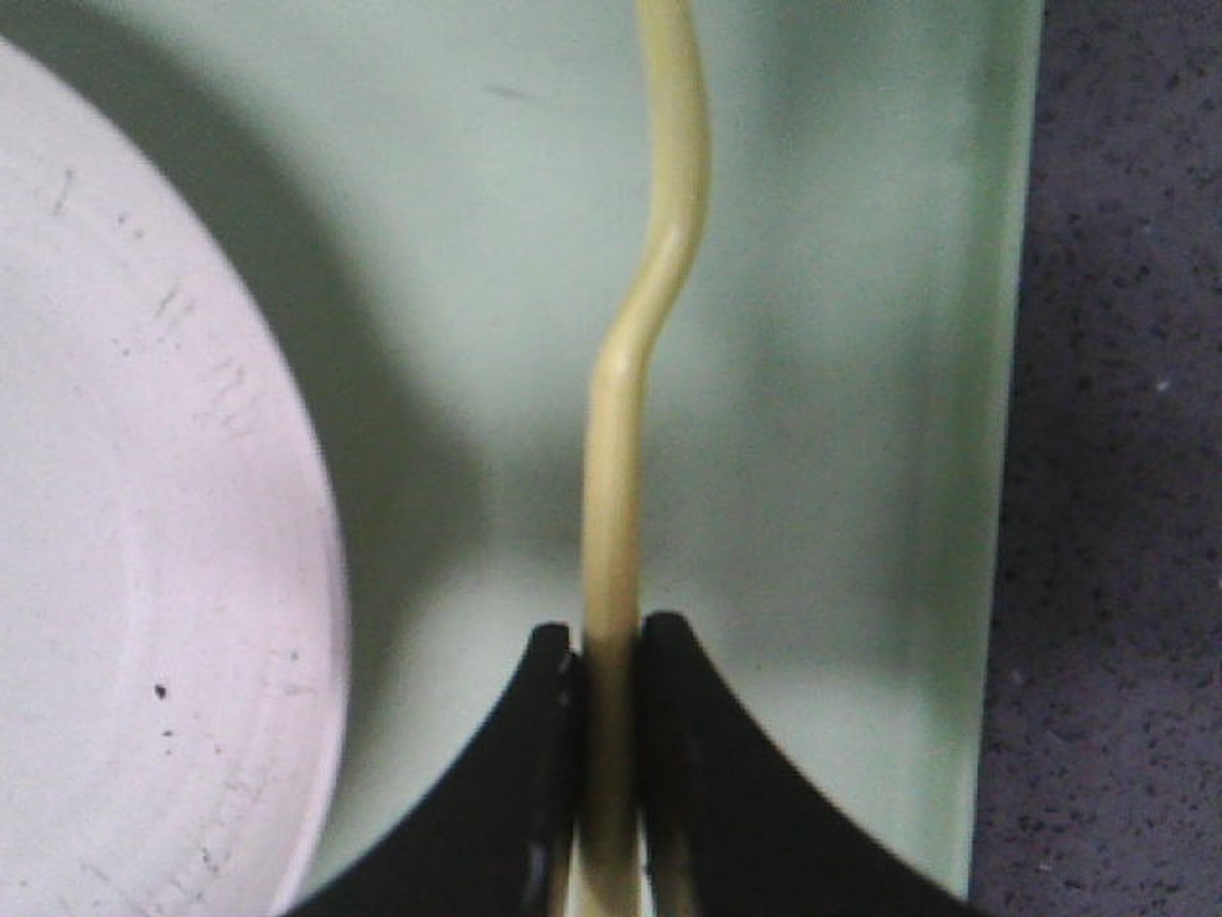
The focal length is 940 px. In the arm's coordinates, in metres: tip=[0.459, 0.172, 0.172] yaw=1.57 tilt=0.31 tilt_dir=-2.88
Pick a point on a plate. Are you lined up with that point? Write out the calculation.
Plate: pixel (176, 619)
Spot straight below the gripper: (629, 694)
Offset right in the image ≈ -0.081 m
Offset up in the image ≈ -0.001 m
Image right, in the arm's axes = (cos(yaw), sin(yaw)) = (cos(1.57), sin(1.57)) = (0.001, 1.000)
Image up, in the arm's axes = (-sin(yaw), cos(yaw)) = (-1.000, 0.001)
Move = offset right × image right + offset up × image up = -0.081 × (0.001, 1.000) + (-0.001) × (-1.000, 0.001) = (0.001, -0.081) m
New position = tip + move = (0.459, 0.172) + (0.001, -0.081) = (0.460, 0.091) m
Distance to move = √(0.001² + (-0.081)²) = 0.081 m
Lined up (within 0.02 m)? 0.081 ≥ 0.02, so no
